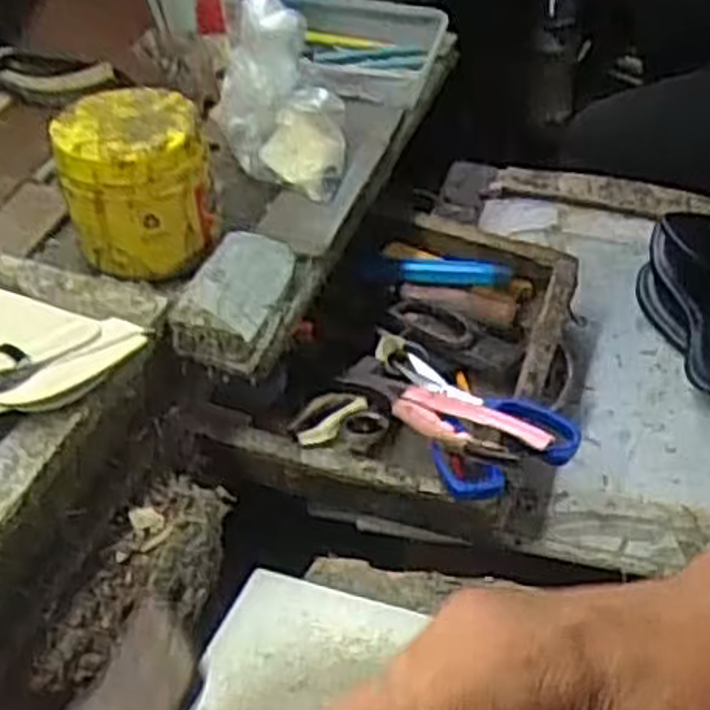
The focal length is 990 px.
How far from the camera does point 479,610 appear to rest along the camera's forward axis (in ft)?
0.756

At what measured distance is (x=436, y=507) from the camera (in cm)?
67.1

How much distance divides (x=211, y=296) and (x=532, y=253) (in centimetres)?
31.9

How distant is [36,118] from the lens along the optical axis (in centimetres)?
83.3

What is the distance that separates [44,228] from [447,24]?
38.2 cm

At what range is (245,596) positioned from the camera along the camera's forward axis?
1.792ft

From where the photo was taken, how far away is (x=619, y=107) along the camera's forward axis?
1216 mm

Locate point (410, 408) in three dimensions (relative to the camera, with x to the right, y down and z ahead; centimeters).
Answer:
(4.0, 4.0, 69.8)

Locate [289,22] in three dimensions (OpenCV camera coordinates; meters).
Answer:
(-0.042, -0.229, 0.739)

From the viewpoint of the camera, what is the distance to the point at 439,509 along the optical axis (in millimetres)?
672

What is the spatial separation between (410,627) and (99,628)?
0.178 m

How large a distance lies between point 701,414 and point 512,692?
2.067 feet

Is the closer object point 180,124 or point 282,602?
point 282,602

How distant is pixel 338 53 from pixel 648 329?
359mm

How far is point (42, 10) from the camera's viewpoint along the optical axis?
0.935 m

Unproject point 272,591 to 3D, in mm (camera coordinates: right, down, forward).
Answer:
(-45, 132, 544)

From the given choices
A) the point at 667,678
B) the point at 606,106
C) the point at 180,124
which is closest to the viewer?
the point at 667,678

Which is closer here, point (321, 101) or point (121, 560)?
point (121, 560)

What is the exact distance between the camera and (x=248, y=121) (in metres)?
0.768

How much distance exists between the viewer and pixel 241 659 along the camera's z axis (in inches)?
20.36

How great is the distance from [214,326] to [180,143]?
0.117 meters

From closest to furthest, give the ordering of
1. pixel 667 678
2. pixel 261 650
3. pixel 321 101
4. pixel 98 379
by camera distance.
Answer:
pixel 667 678 < pixel 261 650 < pixel 98 379 < pixel 321 101

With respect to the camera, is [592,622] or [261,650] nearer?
[592,622]
